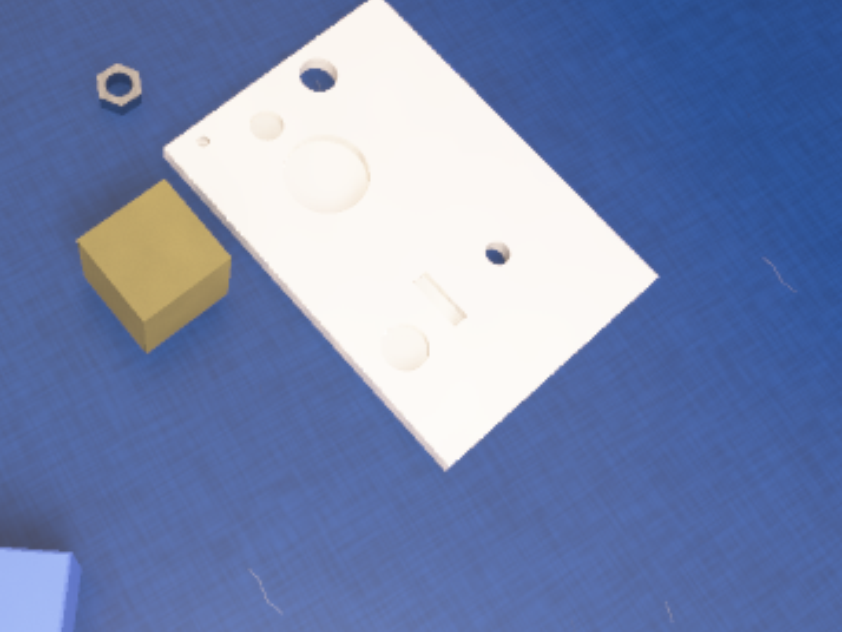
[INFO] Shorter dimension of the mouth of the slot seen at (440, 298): 8 mm
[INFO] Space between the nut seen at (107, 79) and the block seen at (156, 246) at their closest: 56 mm
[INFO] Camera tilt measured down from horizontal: 69°
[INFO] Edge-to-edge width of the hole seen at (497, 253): 11 mm
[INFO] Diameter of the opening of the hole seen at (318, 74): 18 mm
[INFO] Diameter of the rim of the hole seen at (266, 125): 16 mm
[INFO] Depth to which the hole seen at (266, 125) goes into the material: 7 mm
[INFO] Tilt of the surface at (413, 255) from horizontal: 0°
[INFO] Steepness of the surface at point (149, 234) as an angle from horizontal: 0°
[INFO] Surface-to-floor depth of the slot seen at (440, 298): 5 mm
